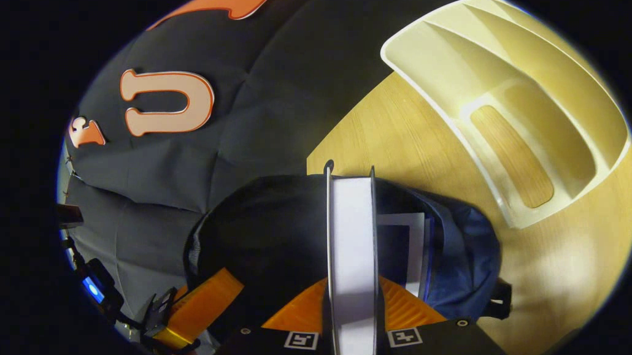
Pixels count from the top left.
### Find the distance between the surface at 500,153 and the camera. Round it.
In camera coordinates, the surface at 500,153 has a depth of 18 centimetres.

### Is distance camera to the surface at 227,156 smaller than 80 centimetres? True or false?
True.

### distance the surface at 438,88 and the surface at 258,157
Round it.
The straight-line distance between the surface at 438,88 and the surface at 258,157 is 59 centimetres.

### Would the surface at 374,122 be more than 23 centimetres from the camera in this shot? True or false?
True.

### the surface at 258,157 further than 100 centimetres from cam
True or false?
False.

